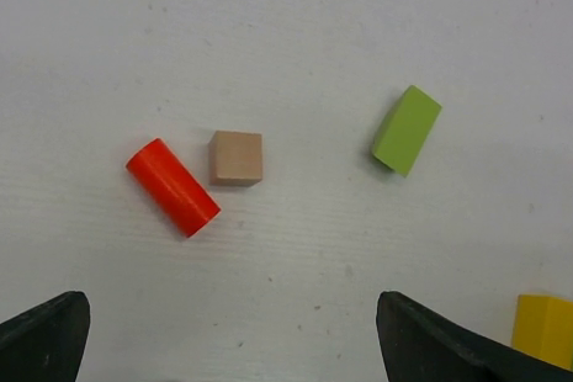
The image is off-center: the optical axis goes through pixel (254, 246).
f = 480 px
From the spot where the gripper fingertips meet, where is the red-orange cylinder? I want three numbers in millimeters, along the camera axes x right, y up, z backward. [-42, 65, -93]
